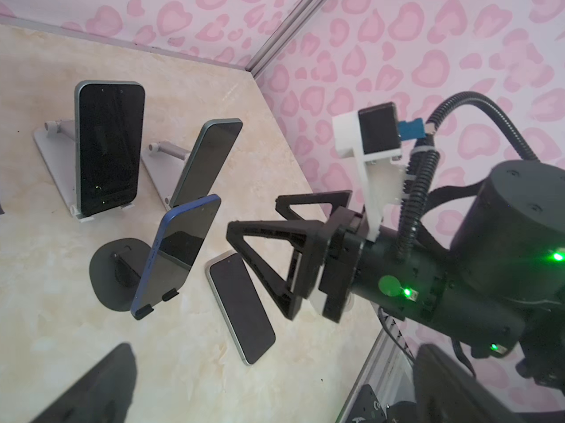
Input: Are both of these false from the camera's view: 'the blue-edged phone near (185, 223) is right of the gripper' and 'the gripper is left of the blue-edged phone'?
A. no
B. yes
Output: B
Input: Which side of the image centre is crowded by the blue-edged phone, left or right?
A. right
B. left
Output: B
